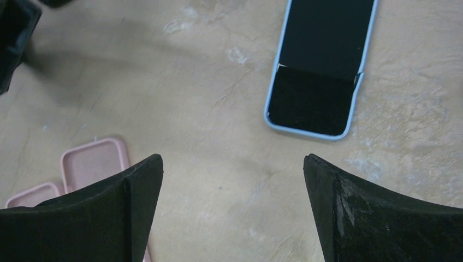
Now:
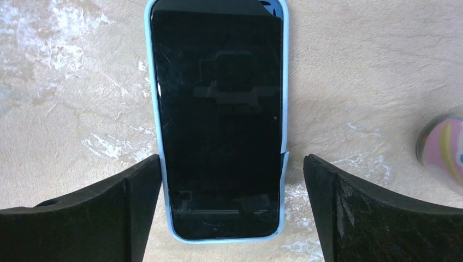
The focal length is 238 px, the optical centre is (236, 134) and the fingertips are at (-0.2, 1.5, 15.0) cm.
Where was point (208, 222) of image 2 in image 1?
[293, 114]
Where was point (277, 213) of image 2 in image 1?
[345, 118]
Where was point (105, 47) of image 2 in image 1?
out of view
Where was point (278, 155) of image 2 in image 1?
[355, 74]
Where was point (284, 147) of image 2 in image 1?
[361, 69]
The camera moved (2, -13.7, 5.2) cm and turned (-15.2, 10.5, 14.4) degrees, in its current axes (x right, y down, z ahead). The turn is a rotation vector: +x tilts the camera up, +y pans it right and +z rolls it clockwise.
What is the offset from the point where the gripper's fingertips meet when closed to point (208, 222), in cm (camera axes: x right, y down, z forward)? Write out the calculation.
Match in image 1: (293, 114)
Lens distortion: small
With the camera's turn undone = (293, 114) rotated by (15.2, -10.5, -14.4) degrees = (236, 40)
Parallax in y = 40 - 222 = -182 px
Pixels from centre = 40 - 134 = -94 px
Depth = (focal length * move down - pixels from centre * move ahead) / parallax = (238 * (-13.7) - (-94) * 5.2) / (-182) = (-3260.6 - (-488.8)) / (-182) = -2771.8 / (-182) = 15.2 cm
Right of the camera = (x - centre x) * depth / focal length = (208 - 236) * 15.2 / 238 = -1.8 cm
Down from the camera = (y - centre y) * depth / focal length = (222 - 134) * 15.2 / 238 = 5.6 cm
Offset = (right, down, depth) - fingertips = (-1.8, 5.6, 15.2) - (-0.2, 1.5, 15.0) = (-1.6, 4.1, 0.2) cm
Between the fingers? no
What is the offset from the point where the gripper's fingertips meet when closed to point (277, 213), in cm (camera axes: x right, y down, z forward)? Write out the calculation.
Match in image 1: (345, 118)
Lens distortion: small
With the camera's turn undone = (345, 118) rotated by (15.2, -10.5, -14.4) degrees = (286, 33)
Parallax in y = 33 - 213 = -180 px
Pixels from centre = 33 - 134 = -101 px
Depth = (focal length * move down - pixels from centre * move ahead) / parallax = (238 * (-13.7) - (-101) * 5.2) / (-180) = (-3260.6 - (-525.2)) / (-180) = -2735.4 / (-180) = 15.2 cm
Right of the camera = (x - centre x) * depth / focal length = (277 - 236) * 15.2 / 238 = 2.6 cm
Down from the camera = (y - centre y) * depth / focal length = (213 - 134) * 15.2 / 238 = 5.0 cm
Offset = (right, down, depth) - fingertips = (2.6, 5.0, 15.2) - (-0.2, 1.5, 15.0) = (2.8, 3.5, 0.2) cm
Between the fingers? no
